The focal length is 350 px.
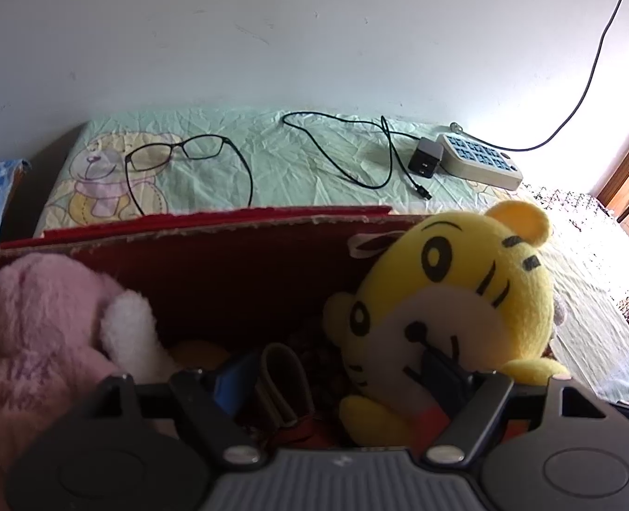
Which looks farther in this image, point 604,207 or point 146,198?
point 604,207

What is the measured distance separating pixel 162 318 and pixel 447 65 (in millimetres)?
644

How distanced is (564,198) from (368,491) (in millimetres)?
1221

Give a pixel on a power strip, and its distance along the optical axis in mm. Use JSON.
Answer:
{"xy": [481, 160], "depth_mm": 518}

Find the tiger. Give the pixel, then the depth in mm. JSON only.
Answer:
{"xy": [456, 314], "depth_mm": 124}

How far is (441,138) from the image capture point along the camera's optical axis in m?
0.541

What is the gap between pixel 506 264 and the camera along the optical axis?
0.118m

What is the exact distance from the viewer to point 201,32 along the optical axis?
41.2 centimetres

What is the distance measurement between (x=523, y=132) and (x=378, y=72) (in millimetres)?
468

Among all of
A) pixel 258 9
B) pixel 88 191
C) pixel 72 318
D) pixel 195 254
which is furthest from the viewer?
pixel 258 9

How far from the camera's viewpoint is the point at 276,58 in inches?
18.99

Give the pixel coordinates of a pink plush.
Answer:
(41, 332)

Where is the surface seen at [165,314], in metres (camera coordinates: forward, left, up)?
(0.177, 0.083, -0.032)

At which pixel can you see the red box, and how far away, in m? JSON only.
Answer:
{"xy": [223, 258], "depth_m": 0.168}

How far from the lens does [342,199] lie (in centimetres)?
41.1

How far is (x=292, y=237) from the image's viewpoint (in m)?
0.175

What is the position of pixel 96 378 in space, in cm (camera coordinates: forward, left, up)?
(10.7, 8.5, -4.5)

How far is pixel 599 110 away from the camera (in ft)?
2.377

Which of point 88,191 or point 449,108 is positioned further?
point 449,108

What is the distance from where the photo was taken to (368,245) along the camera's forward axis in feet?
0.621

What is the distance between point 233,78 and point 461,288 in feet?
1.650
